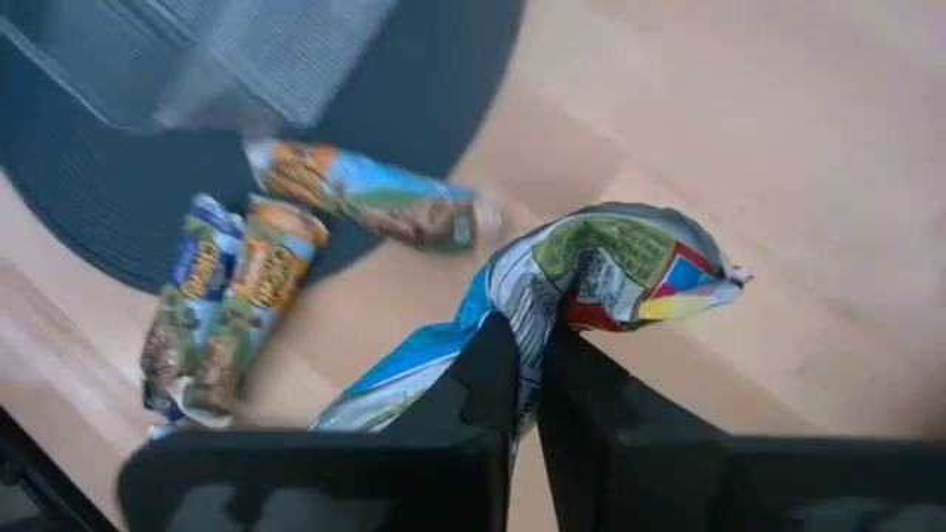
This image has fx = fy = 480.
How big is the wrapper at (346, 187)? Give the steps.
True size ~ 13.8 cm
Edges: (247, 156), (499, 236)
Apparent size = sqrt((499 - 247)**2 + (236 - 156)**2) = 264 px
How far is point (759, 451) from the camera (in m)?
0.034
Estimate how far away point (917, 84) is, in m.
0.190
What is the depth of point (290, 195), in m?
0.249
